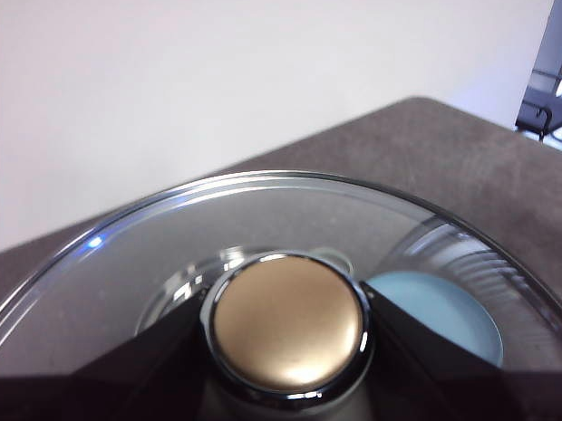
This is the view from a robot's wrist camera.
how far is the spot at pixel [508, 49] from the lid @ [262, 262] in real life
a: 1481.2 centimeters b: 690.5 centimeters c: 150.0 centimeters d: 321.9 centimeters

c

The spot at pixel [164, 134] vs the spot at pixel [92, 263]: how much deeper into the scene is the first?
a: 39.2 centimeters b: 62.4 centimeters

b

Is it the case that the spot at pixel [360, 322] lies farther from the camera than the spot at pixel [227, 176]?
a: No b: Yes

a

